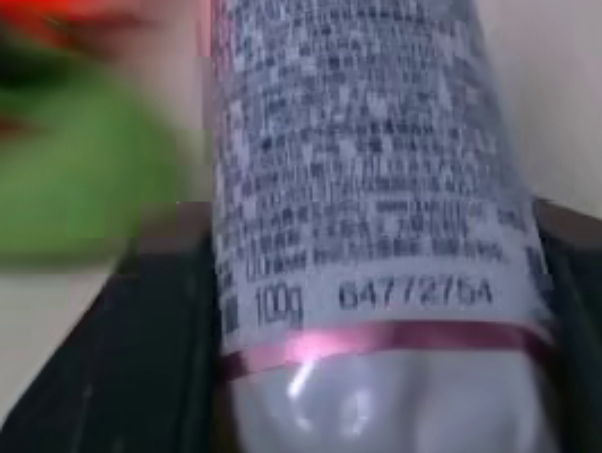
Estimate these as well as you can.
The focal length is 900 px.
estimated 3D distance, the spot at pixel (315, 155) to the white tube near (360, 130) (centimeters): 0.4
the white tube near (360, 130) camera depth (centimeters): 7.2
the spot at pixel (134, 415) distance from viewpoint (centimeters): 6.1
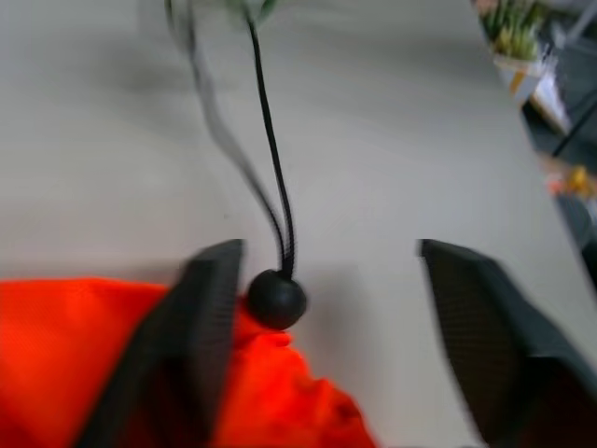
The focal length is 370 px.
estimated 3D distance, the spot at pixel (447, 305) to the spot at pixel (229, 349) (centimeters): 5.2
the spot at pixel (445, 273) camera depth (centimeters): 9.1
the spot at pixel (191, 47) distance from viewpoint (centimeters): 21.5
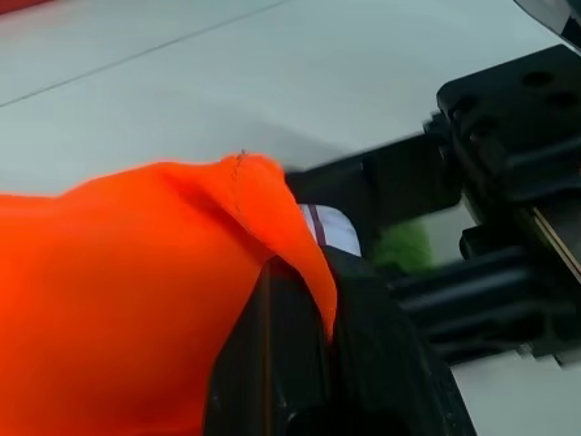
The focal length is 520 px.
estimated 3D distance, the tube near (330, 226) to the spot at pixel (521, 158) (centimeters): 4.3
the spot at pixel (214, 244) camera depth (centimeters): 10.0
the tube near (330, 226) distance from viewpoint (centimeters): 9.8
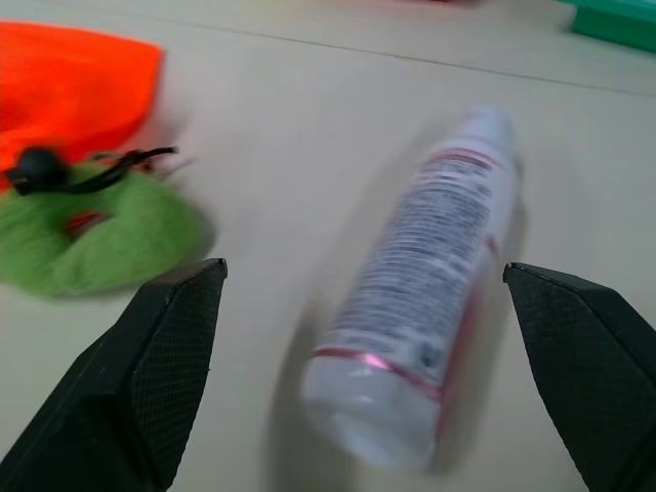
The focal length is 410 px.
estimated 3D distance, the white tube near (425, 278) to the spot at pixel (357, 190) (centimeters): 7.0
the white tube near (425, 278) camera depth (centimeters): 11.5
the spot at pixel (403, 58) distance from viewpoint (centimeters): 26.2
